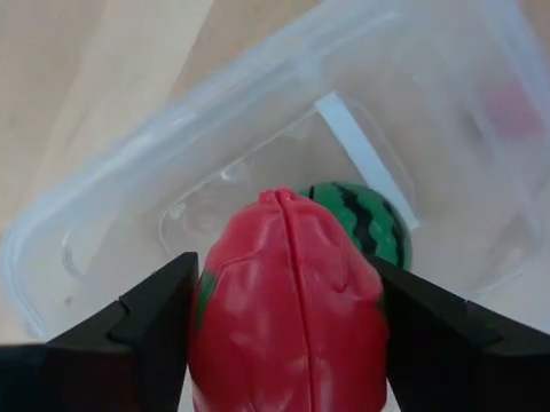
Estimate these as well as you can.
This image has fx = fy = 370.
If a level laser beam moves downward across the image from its top, which of the red oval toy fruit located at (288, 303) or the green striped ball does it cross first? -> The green striped ball
Ranked by vertical place in the image, with rank 1 nearest the top edge, which of the green striped ball or the red oval toy fruit located at (288, 303) has the lower-numbered rank? -> The green striped ball
For the green striped ball and the red oval toy fruit located at (288, 303) to be equally far from the camera by moving only the red oval toy fruit located at (288, 303), should the red oval toy fruit located at (288, 303) go away from the camera or toward the camera? -> Away from the camera
